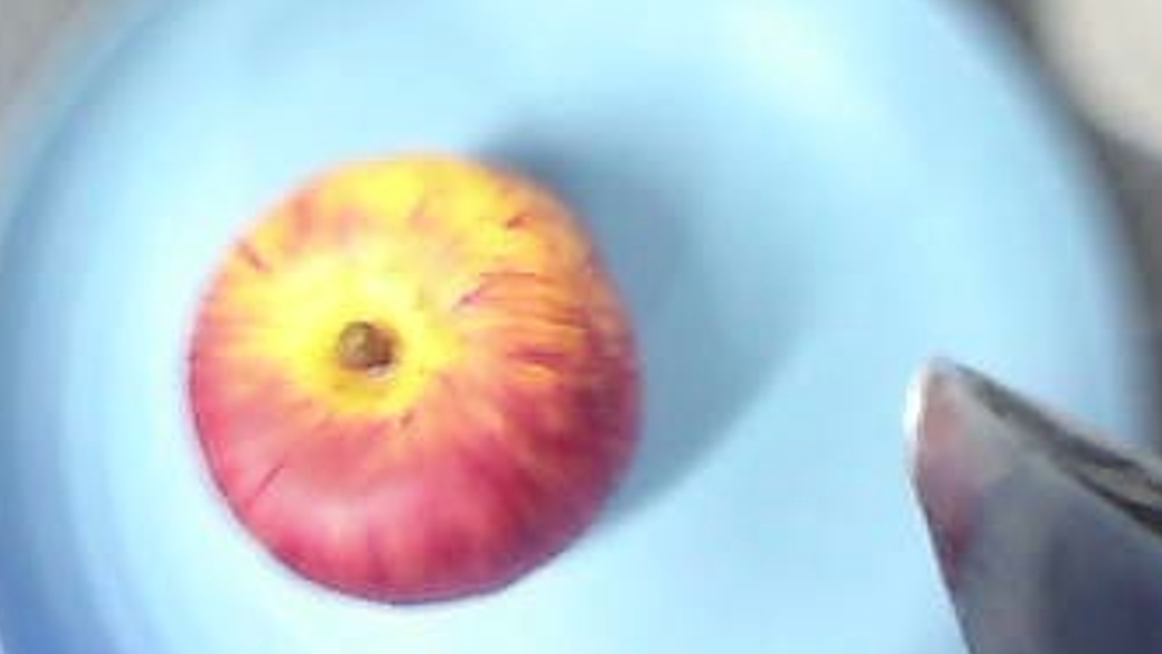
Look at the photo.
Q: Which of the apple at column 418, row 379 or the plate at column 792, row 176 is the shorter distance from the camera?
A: The apple.
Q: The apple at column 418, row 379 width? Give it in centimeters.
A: 6.4 centimeters.
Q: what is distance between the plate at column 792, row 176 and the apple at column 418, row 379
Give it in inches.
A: 3.7 inches.
